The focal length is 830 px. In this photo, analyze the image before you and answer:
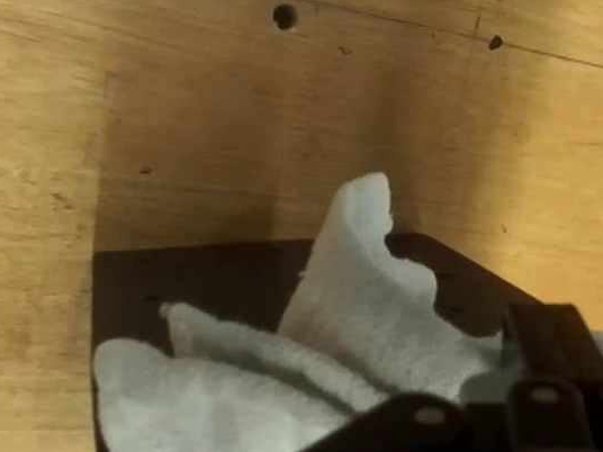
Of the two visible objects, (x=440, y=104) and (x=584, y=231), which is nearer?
(x=440, y=104)

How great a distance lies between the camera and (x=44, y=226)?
0.320m

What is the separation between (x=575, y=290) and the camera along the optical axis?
0.379 metres

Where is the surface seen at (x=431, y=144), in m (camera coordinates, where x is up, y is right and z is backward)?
(0.035, 0.056, -0.348)

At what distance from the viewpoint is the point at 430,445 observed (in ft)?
0.363

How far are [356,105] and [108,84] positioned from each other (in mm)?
95

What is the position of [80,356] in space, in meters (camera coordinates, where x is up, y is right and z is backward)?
(-0.051, -0.085, -0.333)

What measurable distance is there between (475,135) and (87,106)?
157 millimetres

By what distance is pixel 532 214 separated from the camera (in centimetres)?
36.6

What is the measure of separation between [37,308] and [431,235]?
0.161 m

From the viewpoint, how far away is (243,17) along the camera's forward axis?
1.050ft

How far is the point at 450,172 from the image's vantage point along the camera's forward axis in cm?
35.2

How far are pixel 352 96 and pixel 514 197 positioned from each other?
88mm

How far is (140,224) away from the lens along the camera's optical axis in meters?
0.328

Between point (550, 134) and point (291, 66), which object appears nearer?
point (291, 66)

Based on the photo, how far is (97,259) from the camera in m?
0.317

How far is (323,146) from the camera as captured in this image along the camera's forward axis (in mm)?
338

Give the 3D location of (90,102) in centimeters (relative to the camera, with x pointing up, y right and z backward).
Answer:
(4.5, -7.6, -31.4)

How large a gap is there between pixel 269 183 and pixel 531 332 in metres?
0.198

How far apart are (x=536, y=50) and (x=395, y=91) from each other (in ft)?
0.218
